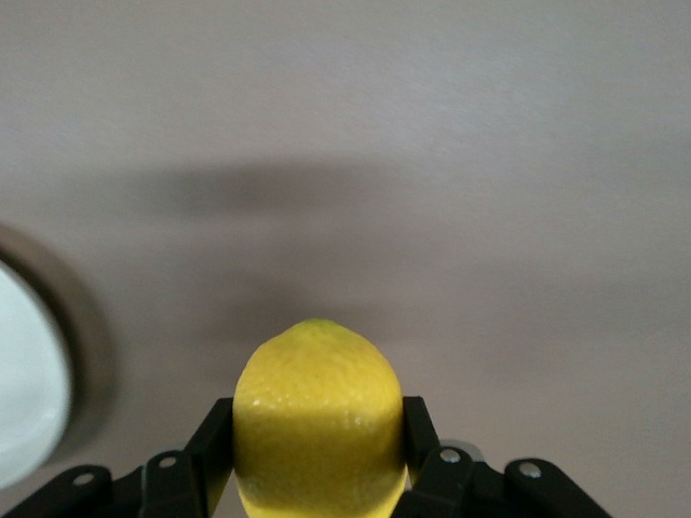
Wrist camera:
Along the camera's viewing axis, point (381, 40) is 23.6 centimeters out.
Along the camera's viewing axis, point (21, 108) is 25.0 centimeters out.
Along the camera's viewing axis, point (57, 312) is 28.1 centimeters out.
Along the camera's viewing axis, point (102, 476) is 10.4 centimeters out.
Along the camera's viewing axis, point (336, 258) is 26.8 centimeters out.
Along the camera's viewing axis, point (114, 177) is 25.9 centimeters out.
The picture puts point (652, 28) at a depth of 23.1 centimeters.
